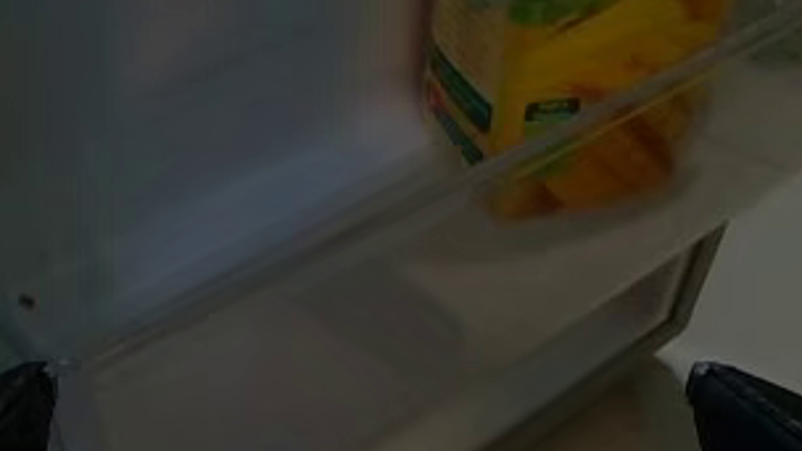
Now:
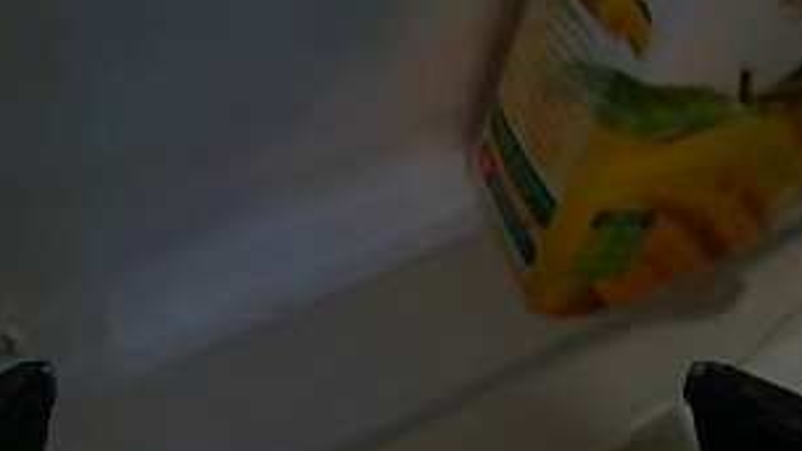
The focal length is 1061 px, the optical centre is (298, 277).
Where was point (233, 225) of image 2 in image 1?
[214, 172]
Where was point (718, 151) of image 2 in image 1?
[618, 30]
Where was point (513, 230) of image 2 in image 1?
[462, 146]
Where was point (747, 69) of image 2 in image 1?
out of view
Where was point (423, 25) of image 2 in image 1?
out of view
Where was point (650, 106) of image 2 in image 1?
out of view
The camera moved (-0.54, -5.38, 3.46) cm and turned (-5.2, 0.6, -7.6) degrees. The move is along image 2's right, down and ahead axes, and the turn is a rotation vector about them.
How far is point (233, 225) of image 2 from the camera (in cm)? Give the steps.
Same point in image 1: (214, 172)
Lens distortion: small
Corrected for the turn = (214, 172) rotated by (5.2, -0.6, 7.6) degrees = (223, 63)
Shift in y = 63 - 225 = -162 px
Pixels from centre = 63 - 277 = -214 px
Depth = (focal length * move down - pixels from centre * move ahead) / shift = (1061 * (-5.38) - (-214) * 3.46) / (-162) = (-5708.18 - (-740.44)) / (-162) = -4967.74 / (-162) = 30.7 cm
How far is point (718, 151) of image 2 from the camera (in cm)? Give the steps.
Same point in image 1: (618, 30)
Lens distortion: small
Corrected for the turn = (618, 30) rotated by (5.2, -0.6, 7.6) degrees = (650, -27)
Shift in y = -27 - 151 = -178 px
Pixels from centre = -27 - 277 = -304 px
Depth = (focal length * move down - pixels from centre * move ahead) / shift = (1061 * (-5.38) - (-304) * 3.46) / (-178) = (-5708.18 - (-1051.84)) / (-178) = -4656.34 / (-178) = 26.2 cm
